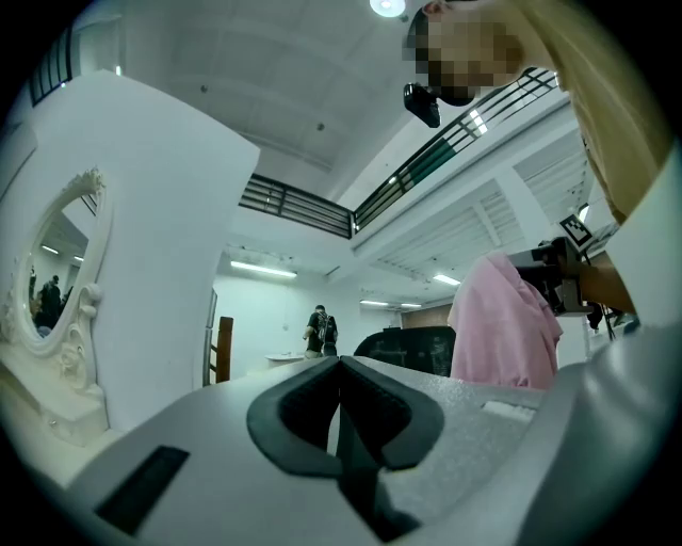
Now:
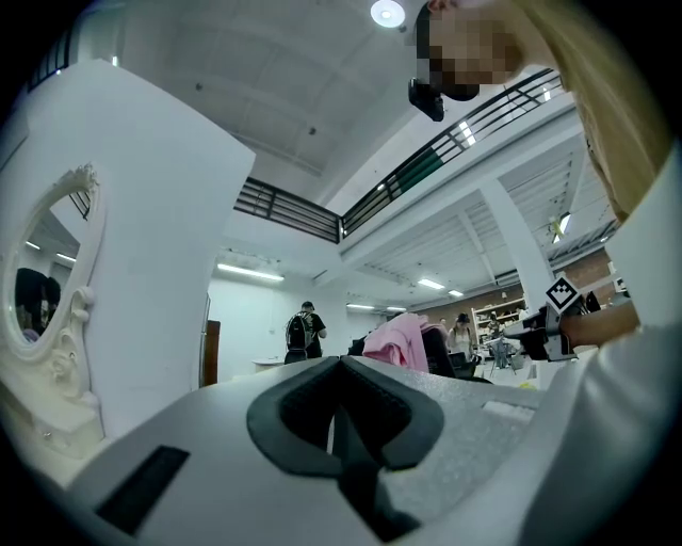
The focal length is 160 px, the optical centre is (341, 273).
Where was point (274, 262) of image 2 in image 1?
[286, 259]
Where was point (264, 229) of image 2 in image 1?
[276, 226]
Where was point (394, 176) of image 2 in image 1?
[406, 168]
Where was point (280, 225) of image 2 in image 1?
[292, 222]
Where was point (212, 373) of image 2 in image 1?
[225, 369]
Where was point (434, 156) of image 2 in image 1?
[446, 146]
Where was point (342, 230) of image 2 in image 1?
[354, 226]
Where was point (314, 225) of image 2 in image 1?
[326, 221]
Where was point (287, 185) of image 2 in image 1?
[296, 181]
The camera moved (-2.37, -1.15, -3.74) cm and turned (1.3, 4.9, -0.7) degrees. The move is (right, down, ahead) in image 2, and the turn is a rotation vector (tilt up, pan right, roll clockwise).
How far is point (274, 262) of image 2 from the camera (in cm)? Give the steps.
In image 1: (286, 259)
Lens distortion: small
Corrected for the turn = (286, 259) rotated by (-1.3, -4.9, 0.7) degrees = (270, 261)
Shift in x = 270 - 274 = -4 px, too small to triangulate
Estimated depth ≈ 318.1 cm
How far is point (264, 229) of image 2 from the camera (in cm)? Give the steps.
In image 1: (276, 226)
Lens distortion: small
Corrected for the turn = (276, 226) rotated by (-1.3, -4.9, 0.7) degrees = (261, 227)
Shift in x = 261 - 264 = -3 px, too small to triangulate
Estimated depth ≈ 246.0 cm
